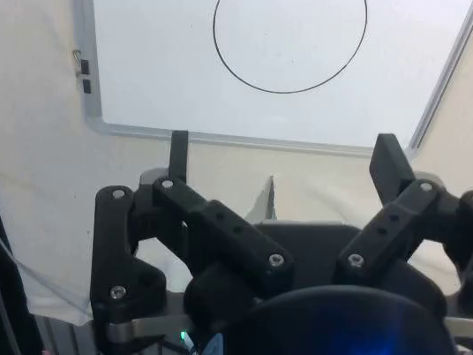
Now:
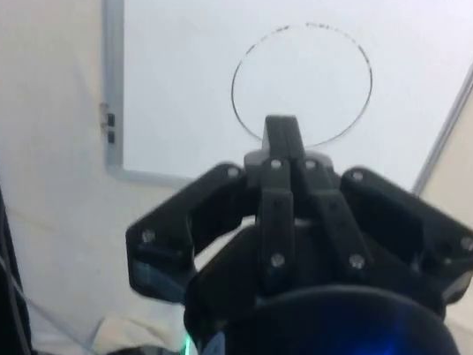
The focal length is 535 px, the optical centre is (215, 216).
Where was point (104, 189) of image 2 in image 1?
[85, 144]
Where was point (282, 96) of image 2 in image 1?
[269, 34]
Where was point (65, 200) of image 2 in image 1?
[46, 158]
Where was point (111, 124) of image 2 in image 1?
[86, 72]
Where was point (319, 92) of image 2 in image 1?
[308, 27]
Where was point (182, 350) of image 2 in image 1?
hidden
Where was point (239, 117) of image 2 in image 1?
[223, 60]
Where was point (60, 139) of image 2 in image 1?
[34, 91]
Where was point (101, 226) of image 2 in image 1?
[86, 185]
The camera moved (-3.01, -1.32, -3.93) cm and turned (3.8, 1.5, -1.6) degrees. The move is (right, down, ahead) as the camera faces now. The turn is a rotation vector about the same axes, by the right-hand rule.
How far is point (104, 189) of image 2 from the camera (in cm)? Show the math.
In image 1: (85, 144)
Lens distortion: small
Without the rotation = (85, 144) rotated by (-3.8, -1.5, 1.6) degrees = (73, 176)
Parallax in x = 73 - 104 = -31 px
Pixels from centre = 73 - 215 = -142 px
Depth = (focal length * move right - pixels from centre * move ahead) / parallax = (535 * (-3.01) - (-142) * (-3.93)) / (-31) = (-1610.35 - 558.06) / (-31) = -2168.41 / (-31) = 69.9 cm
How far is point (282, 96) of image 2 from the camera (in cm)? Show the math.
In image 1: (269, 34)
Lens distortion: small
Without the rotation = (269, 34) rotated by (-3.8, -1.5, 1.6) degrees = (258, 74)
Parallax in x = 258 - 282 = -24 px
Pixels from centre = 258 - 215 = 43 px
Depth = (focal length * move right - pixels from centre * move ahead) / parallax = (535 * (-3.01) - 43 * (-3.93)) / (-24) = (-1610.35 - (-168.99)) / (-24) = -1441.36 / (-24) = 60.1 cm
